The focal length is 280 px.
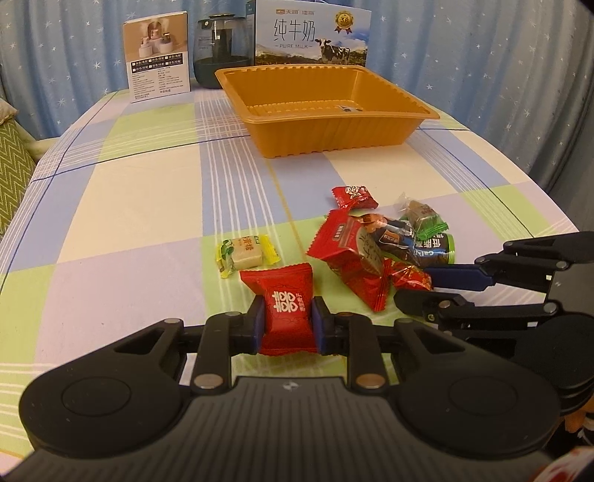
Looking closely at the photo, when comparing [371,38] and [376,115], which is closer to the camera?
[376,115]

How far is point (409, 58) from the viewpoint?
703 millimetres

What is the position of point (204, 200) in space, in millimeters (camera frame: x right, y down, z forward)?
(-82, -33, 255)

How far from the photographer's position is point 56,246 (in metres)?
0.198

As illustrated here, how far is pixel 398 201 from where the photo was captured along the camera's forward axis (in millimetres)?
266

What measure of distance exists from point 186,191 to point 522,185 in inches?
19.60

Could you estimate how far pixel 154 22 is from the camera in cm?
37.4

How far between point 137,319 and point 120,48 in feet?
3.251

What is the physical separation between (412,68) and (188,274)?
0.924 m

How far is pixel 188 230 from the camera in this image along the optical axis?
8.93 inches

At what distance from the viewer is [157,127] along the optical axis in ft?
1.217

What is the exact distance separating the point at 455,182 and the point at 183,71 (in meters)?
0.541

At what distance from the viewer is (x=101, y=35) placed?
594 millimetres

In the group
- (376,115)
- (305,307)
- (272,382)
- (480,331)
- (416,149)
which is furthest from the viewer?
(416,149)

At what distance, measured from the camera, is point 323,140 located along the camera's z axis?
31.3 centimetres

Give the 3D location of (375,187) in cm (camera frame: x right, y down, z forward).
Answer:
(9.3, -5.2, 28.8)

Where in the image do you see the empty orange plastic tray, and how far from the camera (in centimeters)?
(405, 127), 33.0 centimeters
